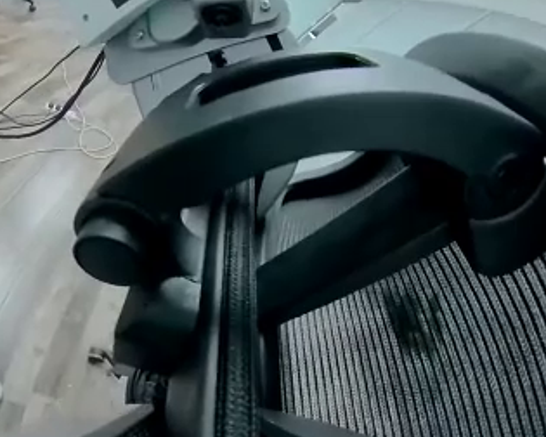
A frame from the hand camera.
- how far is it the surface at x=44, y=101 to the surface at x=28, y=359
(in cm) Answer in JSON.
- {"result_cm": 161.2}
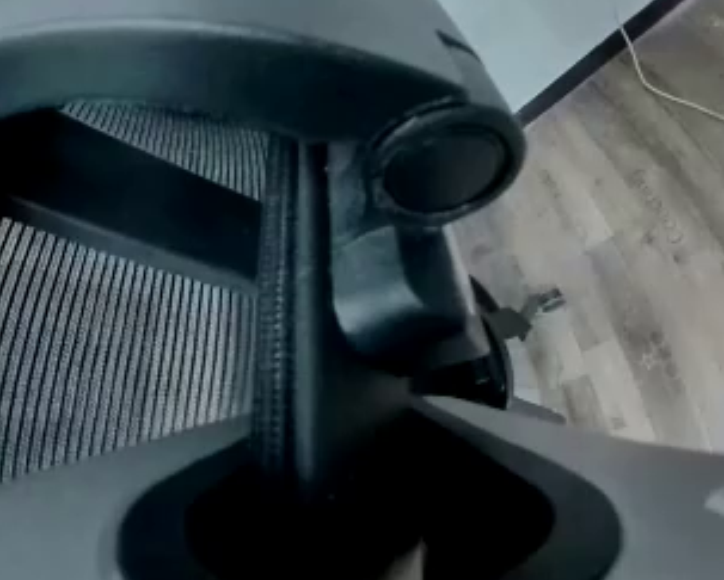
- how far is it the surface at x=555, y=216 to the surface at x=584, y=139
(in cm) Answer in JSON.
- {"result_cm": 26.5}
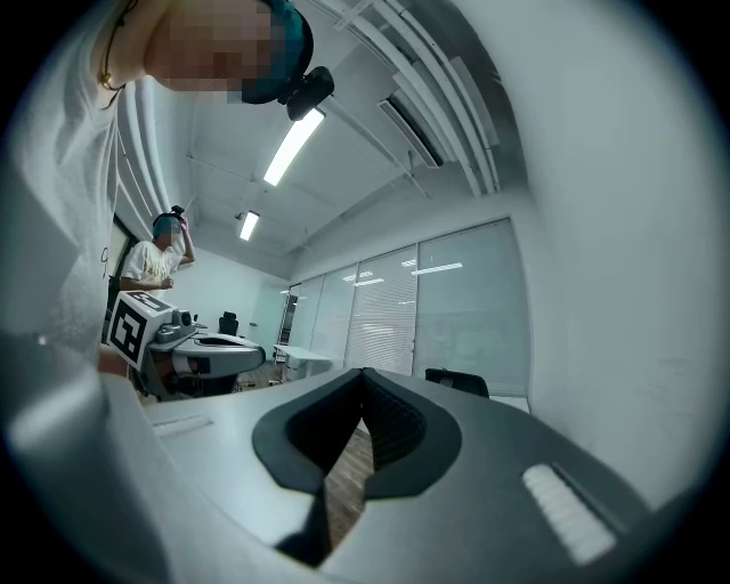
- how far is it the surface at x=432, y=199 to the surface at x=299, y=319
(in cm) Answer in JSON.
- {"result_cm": 404.3}
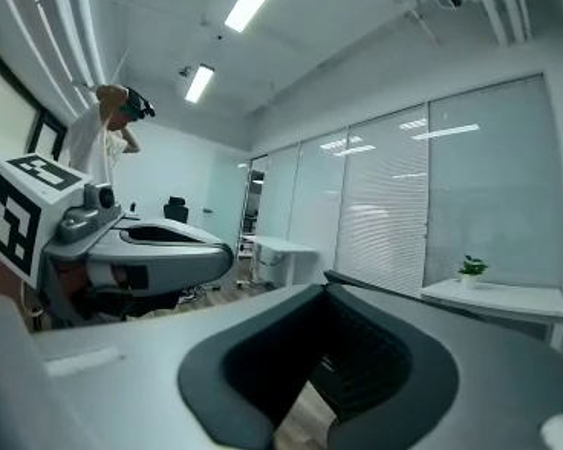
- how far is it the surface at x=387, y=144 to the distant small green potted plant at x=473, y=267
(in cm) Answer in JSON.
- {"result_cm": 167.8}
